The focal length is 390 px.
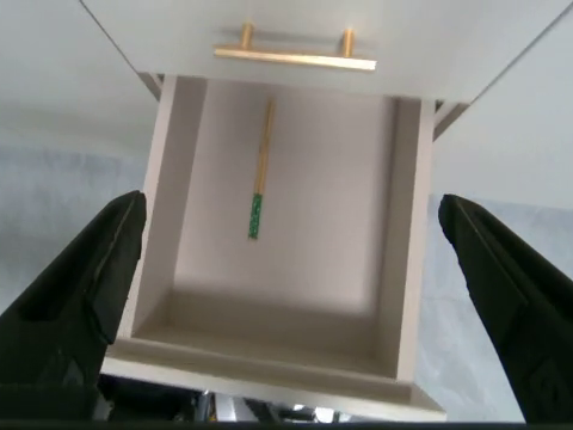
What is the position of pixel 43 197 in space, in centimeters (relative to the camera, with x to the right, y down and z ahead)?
(-66.1, -4.8, 102.4)

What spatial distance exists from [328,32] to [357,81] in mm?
95

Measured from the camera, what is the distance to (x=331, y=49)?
363mm

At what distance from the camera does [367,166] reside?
2.017 ft

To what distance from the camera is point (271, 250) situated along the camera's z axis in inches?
24.01

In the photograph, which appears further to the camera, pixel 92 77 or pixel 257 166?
pixel 257 166

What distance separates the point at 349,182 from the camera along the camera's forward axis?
61.3 centimetres

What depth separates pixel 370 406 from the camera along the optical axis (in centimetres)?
41.1

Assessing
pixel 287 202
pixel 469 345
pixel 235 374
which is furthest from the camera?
pixel 469 345

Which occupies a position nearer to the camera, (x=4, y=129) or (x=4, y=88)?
(x=4, y=88)

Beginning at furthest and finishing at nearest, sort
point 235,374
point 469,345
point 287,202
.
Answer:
point 469,345 → point 287,202 → point 235,374

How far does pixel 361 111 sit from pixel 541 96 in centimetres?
25.3

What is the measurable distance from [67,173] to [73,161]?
0.036 m

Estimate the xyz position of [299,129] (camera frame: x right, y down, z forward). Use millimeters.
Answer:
(19, -138, 628)

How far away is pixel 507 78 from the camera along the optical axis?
0.397 m

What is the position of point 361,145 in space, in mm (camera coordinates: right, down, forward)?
(115, -111, 620)

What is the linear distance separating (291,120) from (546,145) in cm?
36.7

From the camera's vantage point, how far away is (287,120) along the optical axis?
630 millimetres

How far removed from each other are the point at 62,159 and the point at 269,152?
71.6 centimetres

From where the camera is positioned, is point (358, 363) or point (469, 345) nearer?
point (358, 363)

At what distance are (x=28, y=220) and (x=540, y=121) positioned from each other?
1143mm

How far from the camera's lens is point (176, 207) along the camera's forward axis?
1.865ft

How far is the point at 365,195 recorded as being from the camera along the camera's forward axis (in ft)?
1.998
